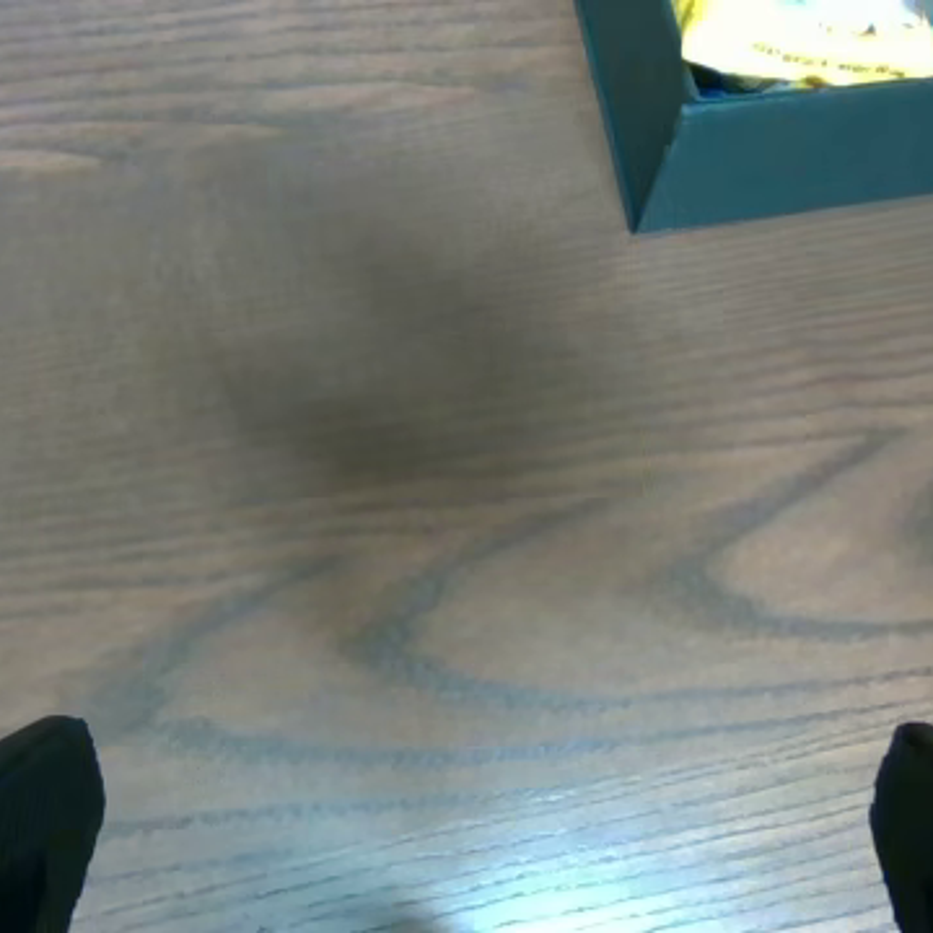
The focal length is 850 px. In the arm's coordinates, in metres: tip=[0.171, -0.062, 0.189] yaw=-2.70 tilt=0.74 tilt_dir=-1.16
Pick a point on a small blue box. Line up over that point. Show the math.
Small blue box: pixel (747, 156)
Where the gripper would land: (456, 730)
Gap right in the image ≈ 0.097 m
Gap up in the image ≈ 0.193 m
Image right, in the arm's axes = (cos(yaw), sin(yaw)) = (cos(-2.70), sin(-2.70)) = (-0.904, -0.427)
Image up, in the arm's axes = (-sin(yaw), cos(yaw)) = (0.427, -0.904)
Move = gap right * image right + gap up * image up = 0.097 * (-0.904, -0.427) + 0.193 * (0.427, -0.904) = (-0.005, -0.216) m
Goal = tip + move = (0.171, -0.062) + (-0.005, -0.216) = (0.166, -0.278) m
Length of the move = sqrt((-0.005)^2 + (-0.216)^2) = 0.216 m
Lined up already (within 0.02 m)? 0.216 >= 0.02, so no
